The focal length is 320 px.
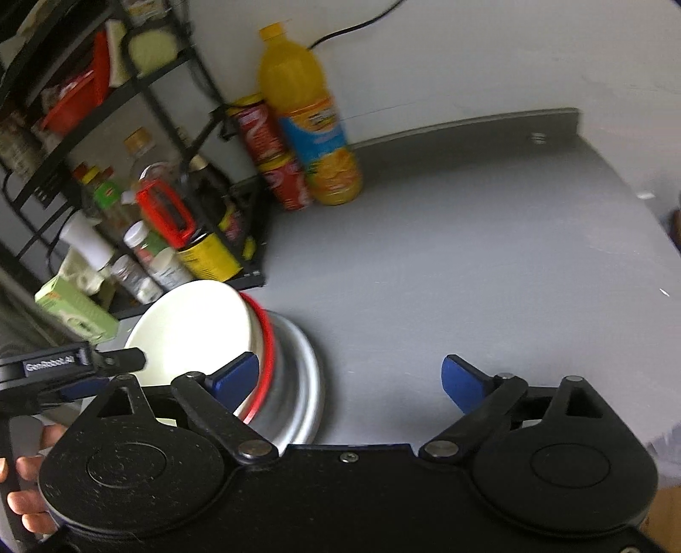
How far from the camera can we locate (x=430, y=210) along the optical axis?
40.0 centimetres

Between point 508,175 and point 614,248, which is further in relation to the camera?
point 508,175

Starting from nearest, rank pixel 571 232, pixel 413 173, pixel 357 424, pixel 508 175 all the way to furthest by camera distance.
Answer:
pixel 357 424 < pixel 571 232 < pixel 508 175 < pixel 413 173

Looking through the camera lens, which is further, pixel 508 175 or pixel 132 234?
pixel 508 175

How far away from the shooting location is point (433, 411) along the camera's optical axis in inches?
10.41

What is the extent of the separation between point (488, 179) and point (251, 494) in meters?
0.456

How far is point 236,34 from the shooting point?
0.302 meters

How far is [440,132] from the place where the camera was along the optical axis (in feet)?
1.423

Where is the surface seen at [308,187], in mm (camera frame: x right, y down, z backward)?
(-62, -137, -447)

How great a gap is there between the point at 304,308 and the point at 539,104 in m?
0.487

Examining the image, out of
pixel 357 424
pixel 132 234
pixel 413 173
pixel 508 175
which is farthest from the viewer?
pixel 413 173

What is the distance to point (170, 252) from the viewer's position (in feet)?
1.337

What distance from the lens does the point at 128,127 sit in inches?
14.71

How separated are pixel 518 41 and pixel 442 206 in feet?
0.943

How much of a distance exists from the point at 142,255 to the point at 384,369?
37.0 centimetres

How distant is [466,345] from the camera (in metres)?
0.290

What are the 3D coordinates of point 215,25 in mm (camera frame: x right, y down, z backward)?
(-178, -337, -284)

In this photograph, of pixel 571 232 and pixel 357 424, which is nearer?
pixel 357 424

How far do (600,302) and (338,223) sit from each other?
35.1cm

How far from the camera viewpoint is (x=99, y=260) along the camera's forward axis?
1.260ft

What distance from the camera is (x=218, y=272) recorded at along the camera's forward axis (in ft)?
1.256

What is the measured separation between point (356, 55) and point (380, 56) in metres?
0.032

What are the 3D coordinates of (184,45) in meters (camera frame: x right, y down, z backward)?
(-0.214, -0.303, -0.278)
